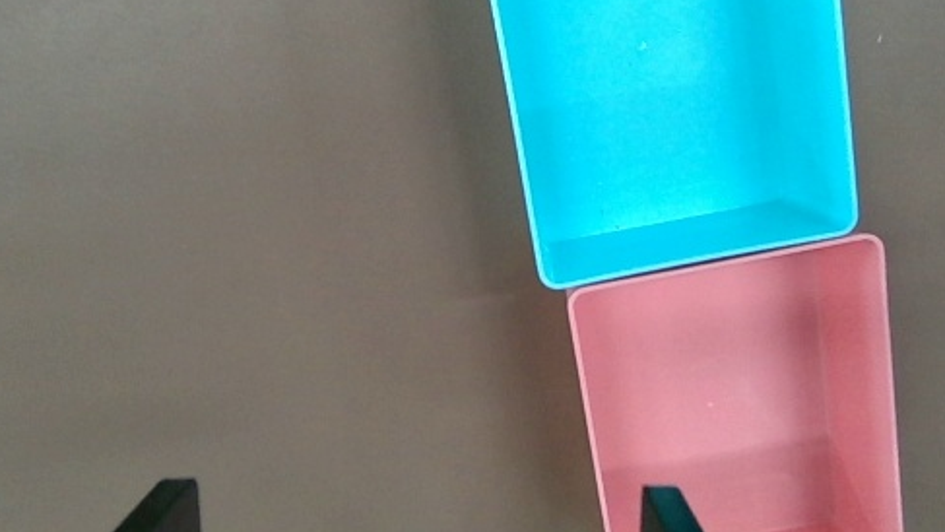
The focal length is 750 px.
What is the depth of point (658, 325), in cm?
67.4
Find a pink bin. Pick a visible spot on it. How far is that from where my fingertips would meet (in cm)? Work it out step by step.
Where the fingertips would meet: at (426, 502), depth: about 16.4 cm
Pink bin: at (736, 379), depth: about 68.7 cm
Ahead = object depth - fingertip depth = 68.7 - 16.4 = 52.3 cm
Right of the fingertips: about 24.9 cm
Down from the fingertips: about 7.9 cm
Total distance = sqrt(ahead^2 + right^2 + down^2) = sqrt(52.3^2 + 24.9^2 + 7.9^2) = 58.5 cm
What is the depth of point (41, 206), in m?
0.64
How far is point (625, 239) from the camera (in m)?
0.63
